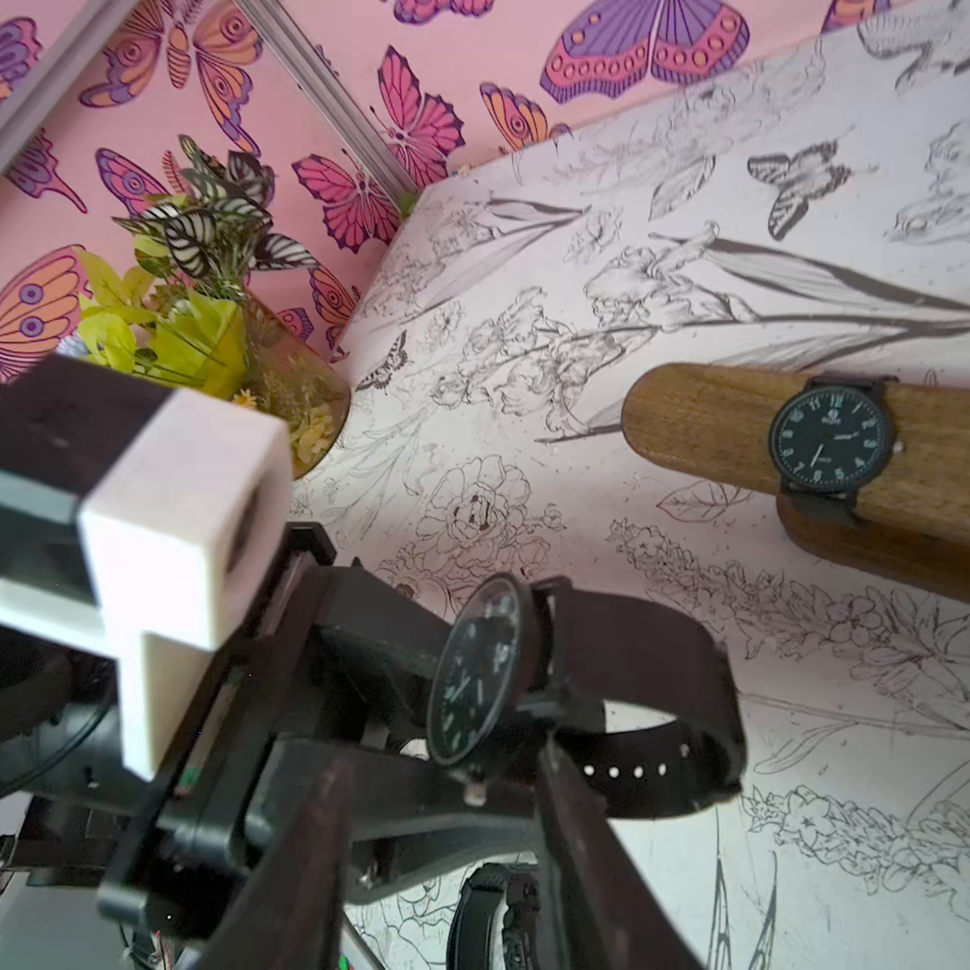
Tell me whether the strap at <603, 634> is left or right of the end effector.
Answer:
right
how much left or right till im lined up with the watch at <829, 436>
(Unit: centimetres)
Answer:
right 15.0 centimetres
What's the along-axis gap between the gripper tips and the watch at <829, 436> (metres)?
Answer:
approximately 0.135 metres
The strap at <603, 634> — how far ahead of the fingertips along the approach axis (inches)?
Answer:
approximately 0.8 inches
